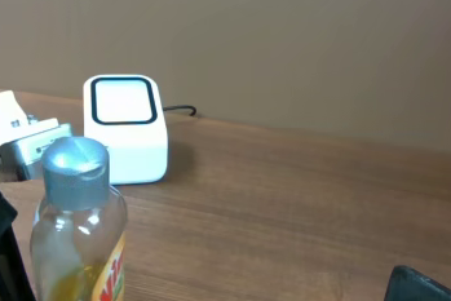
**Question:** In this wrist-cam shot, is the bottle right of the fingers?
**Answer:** no

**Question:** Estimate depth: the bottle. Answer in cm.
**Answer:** The distance between the lens and the bottle is 19.5 centimeters.

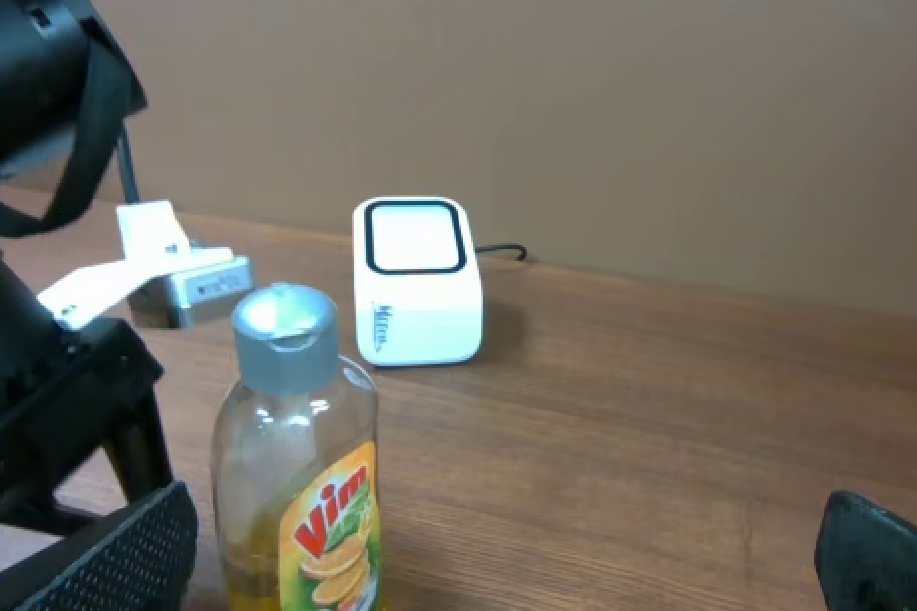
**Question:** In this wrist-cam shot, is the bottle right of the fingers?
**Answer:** no

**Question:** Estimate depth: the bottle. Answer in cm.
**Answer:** The distance between the lens and the bottle is 19.9 centimeters.

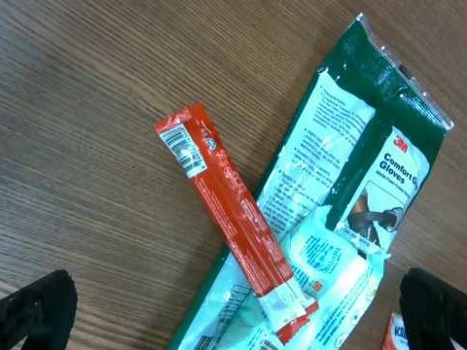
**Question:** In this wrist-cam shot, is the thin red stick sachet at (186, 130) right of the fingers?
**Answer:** no

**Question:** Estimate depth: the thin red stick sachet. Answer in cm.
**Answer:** The distance between the lens and the thin red stick sachet is 19.0 centimeters.

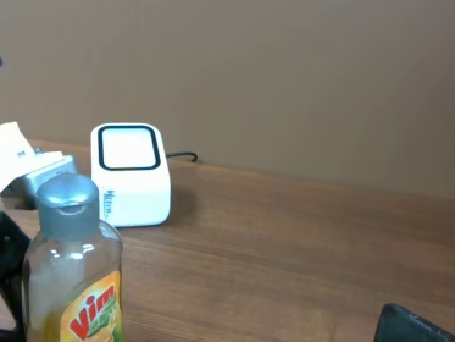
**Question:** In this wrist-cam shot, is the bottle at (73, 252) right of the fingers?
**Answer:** no

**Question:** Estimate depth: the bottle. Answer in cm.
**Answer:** The distance between the lens and the bottle is 19.2 centimeters.

